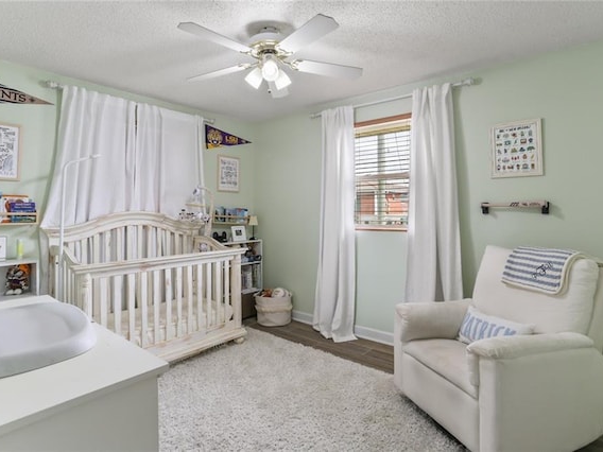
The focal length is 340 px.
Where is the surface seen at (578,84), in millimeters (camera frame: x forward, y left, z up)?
(2288, -1814, 931)

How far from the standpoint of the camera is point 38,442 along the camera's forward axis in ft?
2.26

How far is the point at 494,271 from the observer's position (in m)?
2.24

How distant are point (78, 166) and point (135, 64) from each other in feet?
3.05

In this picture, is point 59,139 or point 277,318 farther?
point 277,318

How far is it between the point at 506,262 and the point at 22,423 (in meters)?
2.41

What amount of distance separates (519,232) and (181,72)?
2804 millimetres

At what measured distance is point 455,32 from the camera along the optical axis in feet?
6.86

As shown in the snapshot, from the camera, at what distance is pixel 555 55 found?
2.36m

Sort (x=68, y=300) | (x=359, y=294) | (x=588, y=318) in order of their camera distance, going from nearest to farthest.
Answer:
(x=588, y=318) < (x=68, y=300) < (x=359, y=294)

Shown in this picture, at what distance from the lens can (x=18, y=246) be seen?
237cm

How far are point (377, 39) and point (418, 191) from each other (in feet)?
4.03

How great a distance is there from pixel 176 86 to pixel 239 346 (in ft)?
7.62

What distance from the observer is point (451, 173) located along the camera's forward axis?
8.83 ft

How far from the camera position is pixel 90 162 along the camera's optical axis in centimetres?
275

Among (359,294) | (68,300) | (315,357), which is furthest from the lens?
(359,294)

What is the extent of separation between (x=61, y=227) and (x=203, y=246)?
128 cm

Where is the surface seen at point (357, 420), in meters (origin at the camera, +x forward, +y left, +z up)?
(1.94, -0.31, -1.11)

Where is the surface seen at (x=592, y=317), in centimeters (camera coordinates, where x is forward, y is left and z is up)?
(178, -149, -47)

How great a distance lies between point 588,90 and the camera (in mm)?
2258

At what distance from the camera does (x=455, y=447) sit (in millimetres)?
1731

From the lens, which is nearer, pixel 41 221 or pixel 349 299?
pixel 41 221
